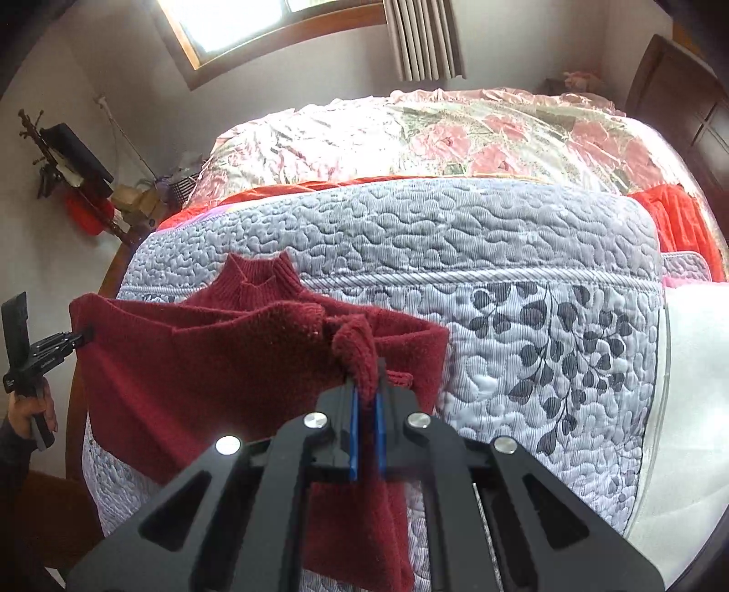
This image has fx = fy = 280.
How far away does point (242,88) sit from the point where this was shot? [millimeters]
That's 1293 millimeters.
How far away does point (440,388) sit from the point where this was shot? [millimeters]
That's 240 millimeters.
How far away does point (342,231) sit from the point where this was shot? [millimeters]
That's 323 millimeters.
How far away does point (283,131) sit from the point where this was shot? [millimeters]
That's 952 millimeters.
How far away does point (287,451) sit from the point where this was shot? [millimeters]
That's 60 millimeters.
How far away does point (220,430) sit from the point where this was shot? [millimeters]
That's 177 millimeters.
